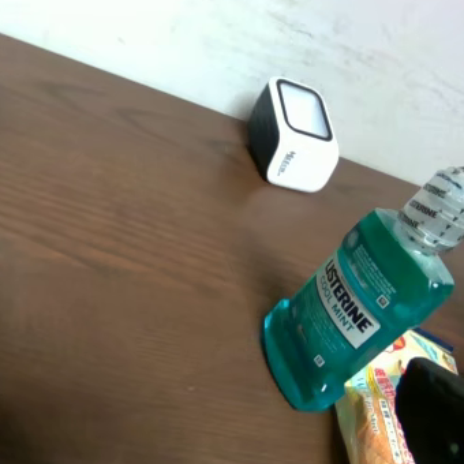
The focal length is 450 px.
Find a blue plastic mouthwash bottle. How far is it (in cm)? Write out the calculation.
Position in the image: (381, 284)
Opposite edges: (340, 245), (419, 324)
Apparent size = sqrt((419 - 340)**2 + (324 - 245)**2) = 112 px
True size ~ 6.3 cm
Depth = focal length * true size / apparent size = 450 * 6.3 / 112 = 25.3 cm
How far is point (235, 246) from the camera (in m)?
0.409
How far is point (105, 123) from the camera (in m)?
0.478
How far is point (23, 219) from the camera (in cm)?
32.9
